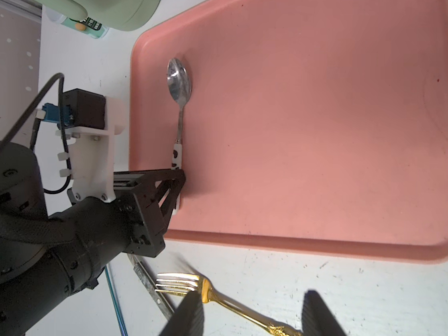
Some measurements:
what's the side-to-side gap from the fingers to the pink tray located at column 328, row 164
[centimeters]
Answer: right by 7.1
Depth reading at the pink tray? [centimeters] Just the number.
Answer: 25.2
